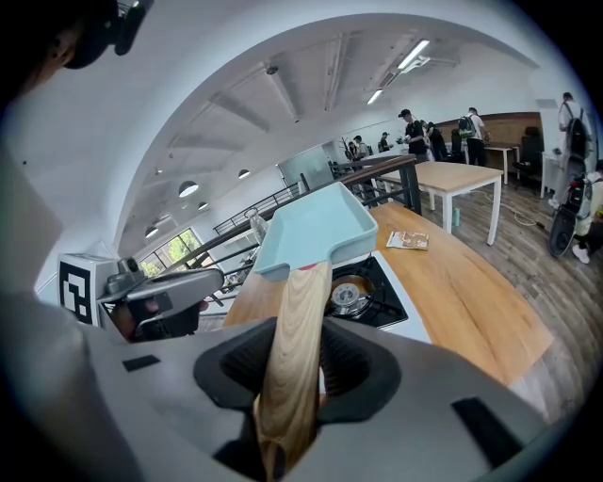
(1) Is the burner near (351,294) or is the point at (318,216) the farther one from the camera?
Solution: the burner near (351,294)
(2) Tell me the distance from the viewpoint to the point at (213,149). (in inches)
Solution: 143.7 in
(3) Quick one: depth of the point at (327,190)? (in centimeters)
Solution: 25.2 cm
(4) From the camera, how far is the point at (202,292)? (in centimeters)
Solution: 13.0 cm
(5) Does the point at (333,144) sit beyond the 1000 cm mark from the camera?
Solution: no
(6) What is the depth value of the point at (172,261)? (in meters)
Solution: 5.157 m
